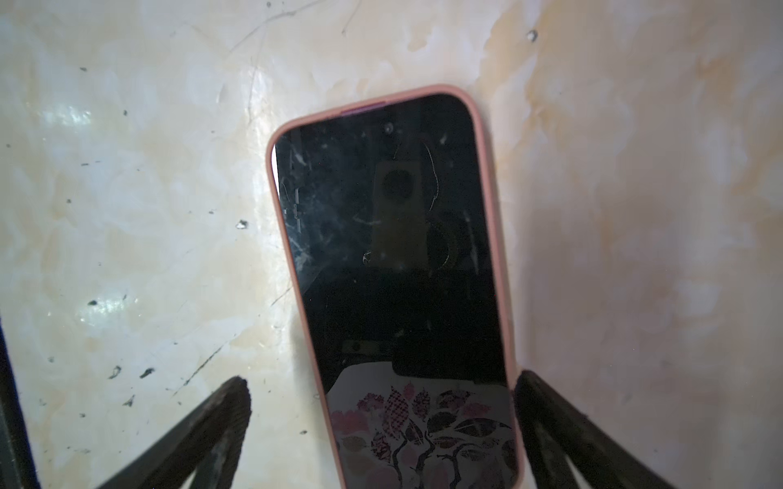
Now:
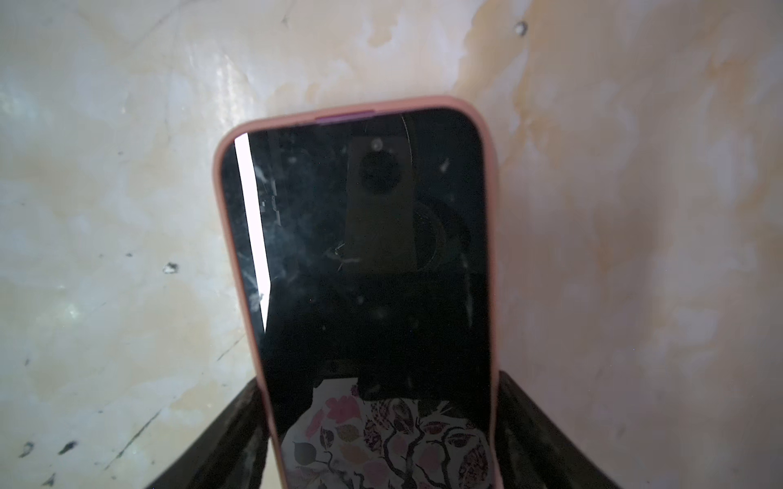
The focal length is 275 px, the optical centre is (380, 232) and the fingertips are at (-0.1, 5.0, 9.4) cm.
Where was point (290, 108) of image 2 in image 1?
[343, 98]
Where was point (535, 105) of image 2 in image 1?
[544, 97]
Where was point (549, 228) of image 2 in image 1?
[556, 202]
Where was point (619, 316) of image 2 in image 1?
[623, 286]
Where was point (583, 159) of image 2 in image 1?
[586, 143]
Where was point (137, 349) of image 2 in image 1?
[209, 291]
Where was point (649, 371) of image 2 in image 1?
[653, 340]
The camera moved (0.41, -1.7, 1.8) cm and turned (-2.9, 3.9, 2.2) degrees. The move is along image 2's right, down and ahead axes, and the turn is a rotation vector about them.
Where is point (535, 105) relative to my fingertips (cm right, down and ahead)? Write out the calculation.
In image 1: (544, 97)
Lens distortion: small, but non-square pixels can throw off triangulation
Depth ≈ 8.1 cm
Right of the camera ≈ 4.6 cm
Down from the camera ≈ -3.5 cm
From the fingertips = (right, down, depth) - fingertips = (4.6, -3.5, 8.1) - (-0.1, 5.0, 9.4) = (4.7, -8.5, -1.3) cm
If I closed now, would that point be between the fingertips? no
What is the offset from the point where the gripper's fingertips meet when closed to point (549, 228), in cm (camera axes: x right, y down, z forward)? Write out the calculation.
In image 1: (556, 202)
Lens distortion: small
With the camera's turn undone = (556, 202) rotated by (2.9, -3.9, -2.2) degrees = (530, 183)
Disparity in y = 183 - 228 = -45 px
Pixels from centre = 183 - 232 = -49 px
Depth = (focal length × move down - pixels from centre × move ahead) / disparity = (275 × (-1.7) - (-49) × 1.8) / (-45) = (-467.5 - (-88.2)) / (-45) = -379.3 / (-45) = 8.4 cm
Right of the camera = (x - centre x) × depth / focal length = (549 - 380) × 8.4 / 275 = 5.2 cm
Down from the camera = (y - centre y) × depth / focal length = (228 - 232) × 8.4 / 275 = -0.1 cm
From the fingertips = (right, down, depth) - fingertips = (5.2, -0.1, 8.4) - (-0.1, 5.0, 9.4) = (5.3, -5.1, -1.0) cm
If I closed now, would that point be between the fingertips? no
